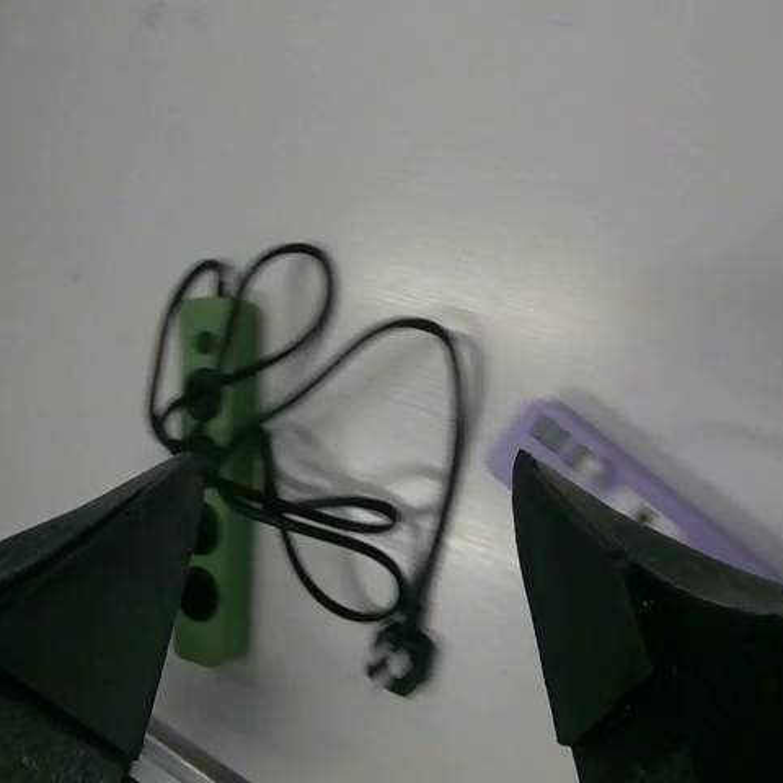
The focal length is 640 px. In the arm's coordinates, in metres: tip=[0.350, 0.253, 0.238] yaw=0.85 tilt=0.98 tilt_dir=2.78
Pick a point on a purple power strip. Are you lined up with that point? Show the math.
Purple power strip: at (547, 431)
Where the gripper would land if lowered straight down: (553, 432)
Offset right in the image ≈ -0.004 m
Offset up in the image ≈ 0.000 m
Image right, in the arm's axes = (cos(yaw), sin(yaw)) = (cos(0.85), sin(0.85)) = (0.660, 0.751)
Image up, in the arm's axes = (-sin(yaw), cos(yaw)) = (-0.751, 0.660)
Move = offset right × image right + offset up × image up = -0.004 × (0.660, 0.751) + 0.000 × (-0.751, 0.660) = (-0.003, -0.003) m
Goal = tip + move = (0.350, 0.253) + (-0.003, -0.003) = (0.347, 0.250) m
Distance to move = √((-0.003)² + (-0.003)²) = 0.004 m
Lined up (within 0.02 m)? 0.004 < 0.02, so yes
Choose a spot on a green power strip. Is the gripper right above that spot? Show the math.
Green power strip: at (212, 623)
Where the gripper would land if lowered straight down: (553, 432)
Offset right in the image ≈ -0.226 m
Offset up in the image ≈ -0.133 m
Image right, in the arm's axes = (cos(yaw), sin(yaw)) = (cos(0.85), sin(0.85)) = (0.660, 0.751)
Image up, in the arm's axes = (-sin(yaw), cos(yaw)) = (-0.751, 0.660)
Move = offset right × image right + offset up × image up = -0.226 × (0.660, 0.751) + (-0.133) × (-0.751, 0.660) = (-0.049, -0.258) m
Goal = tip + move = (0.350, 0.253) + (-0.049, -0.258) = (0.301, -0.005) m
Distance to move = √((-0.049)² + (-0.258)²) = 0.263 m
Lined up (within 0.02 m)? 0.263 ≥ 0.02, so no
